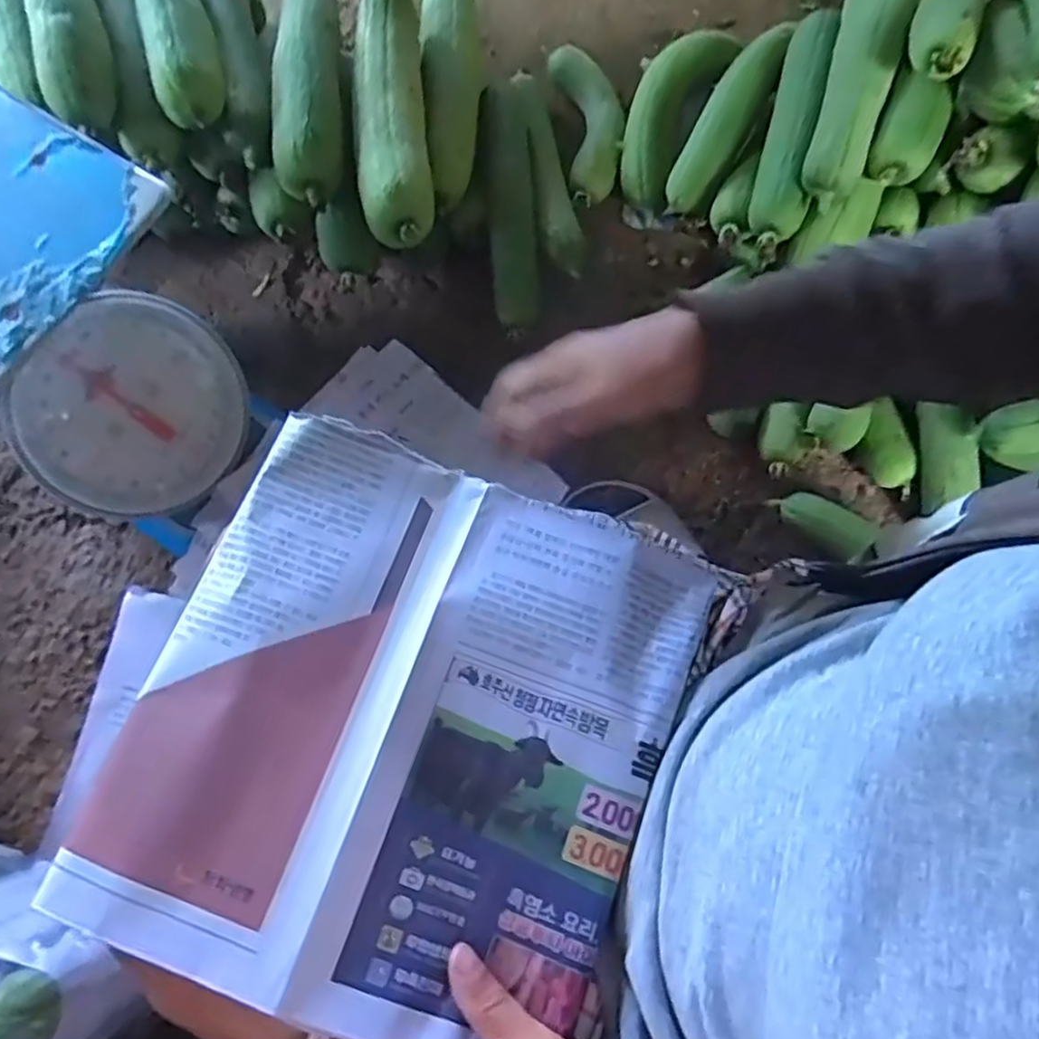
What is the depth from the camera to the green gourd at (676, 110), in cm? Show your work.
Opposite edges: (719, 29), (631, 210)
True size parallel to the image plane ≈ 22.5 cm
Apparent size = √((719 − 631)² + (210 − 29)²) = 201 px
Focal length ≈ 710 px
Depth = focal length × true size ÷ apparent size = 710 × 22.5 ÷ 201 = 79.5 cm
